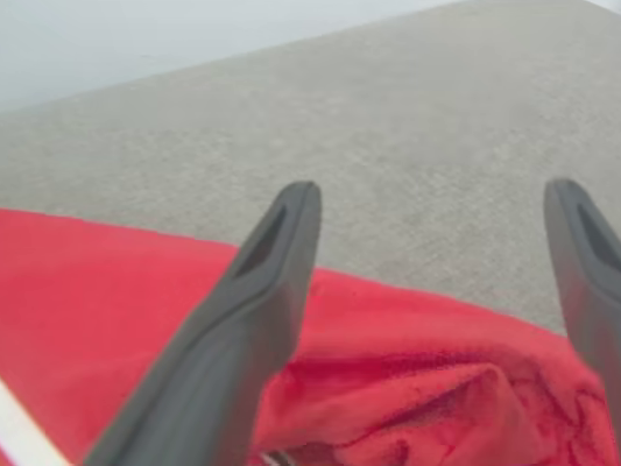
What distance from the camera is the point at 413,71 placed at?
0.411m

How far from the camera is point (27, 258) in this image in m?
0.239

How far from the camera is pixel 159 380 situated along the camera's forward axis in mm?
74

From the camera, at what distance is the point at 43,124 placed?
379 millimetres

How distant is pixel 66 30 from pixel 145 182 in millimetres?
283

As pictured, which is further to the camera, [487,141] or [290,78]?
[290,78]

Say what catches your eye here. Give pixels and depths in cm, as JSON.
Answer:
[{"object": "garment", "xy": [432, 431], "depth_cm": 16.0}]

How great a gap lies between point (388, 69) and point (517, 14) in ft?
0.612

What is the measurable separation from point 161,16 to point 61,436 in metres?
0.467

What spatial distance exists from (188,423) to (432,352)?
0.351ft

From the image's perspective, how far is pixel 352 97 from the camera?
1.269ft

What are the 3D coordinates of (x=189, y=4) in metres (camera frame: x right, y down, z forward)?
(-0.118, -0.223, 0.569)

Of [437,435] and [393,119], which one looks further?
[393,119]

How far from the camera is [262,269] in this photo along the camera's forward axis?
86 millimetres

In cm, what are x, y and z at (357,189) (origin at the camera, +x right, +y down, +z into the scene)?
(2.5, -2.4, 31.4)

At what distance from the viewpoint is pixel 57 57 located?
0.543 meters

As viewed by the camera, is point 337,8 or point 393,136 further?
point 337,8

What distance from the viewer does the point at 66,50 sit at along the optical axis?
1.784ft
